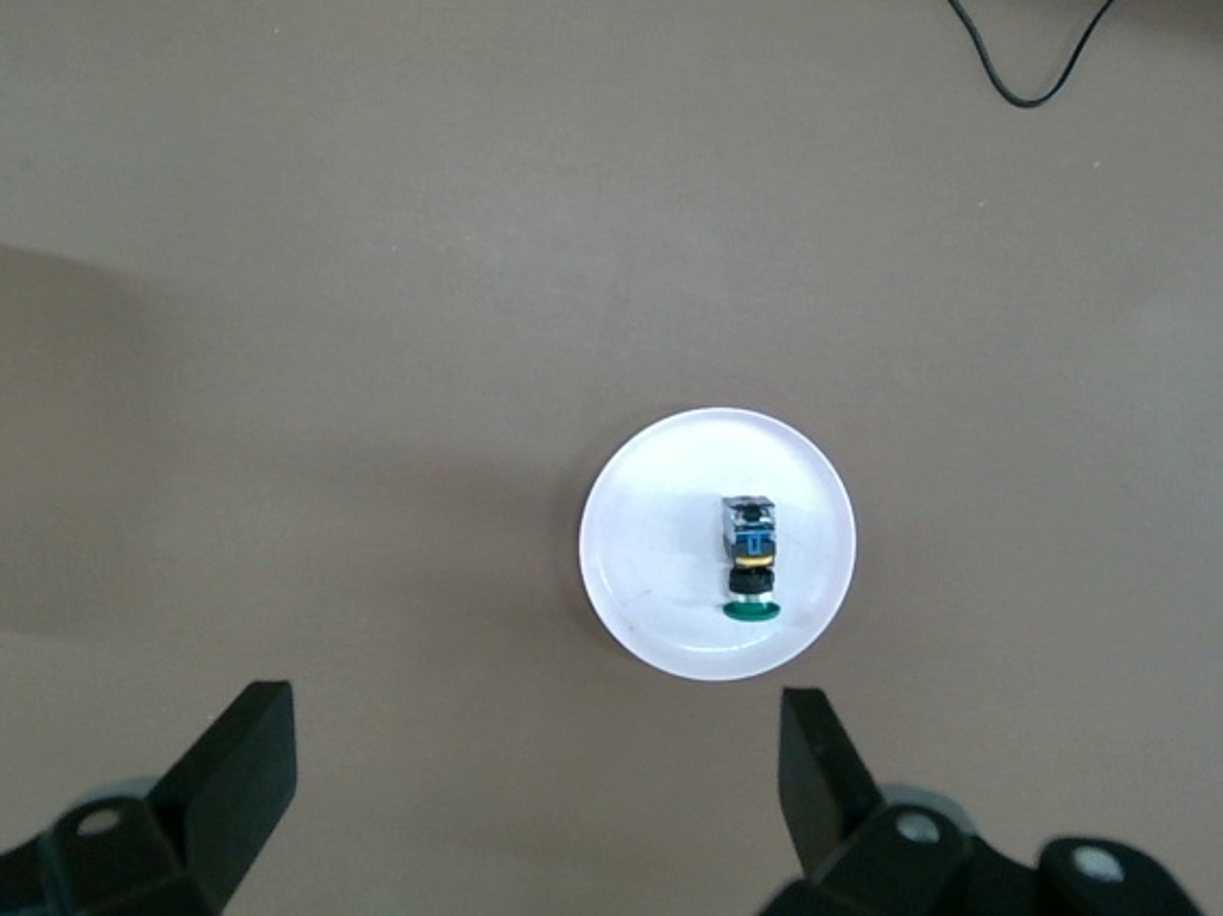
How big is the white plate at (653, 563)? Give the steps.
Actual size ≈ 18.5 cm
Opposite edges: (580, 543), (855, 543)
Size in pixels = 855 - 580 = 275 px
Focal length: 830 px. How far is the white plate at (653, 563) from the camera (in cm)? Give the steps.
Distance = focal length * actual size / size in pixels = 830 * 18.5 / 275 = 55.8 cm
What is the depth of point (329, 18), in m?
0.545
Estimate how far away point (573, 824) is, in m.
0.583
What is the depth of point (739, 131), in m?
0.554
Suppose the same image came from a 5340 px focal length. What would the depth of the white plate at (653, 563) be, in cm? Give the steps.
Distance = focal length * actual size / size in pixels = 5340 * 18.5 / 275 = 359.2 cm
